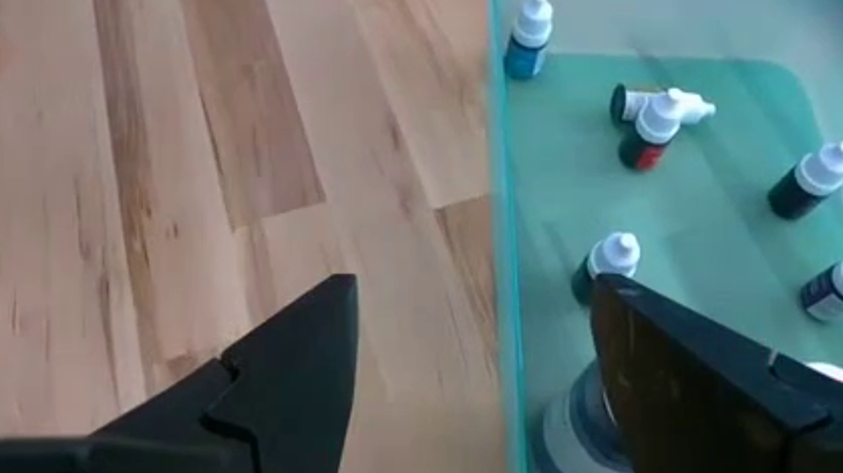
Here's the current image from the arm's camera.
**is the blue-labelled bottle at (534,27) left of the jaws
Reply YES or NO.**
NO

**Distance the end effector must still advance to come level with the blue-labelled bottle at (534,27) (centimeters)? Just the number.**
22.0

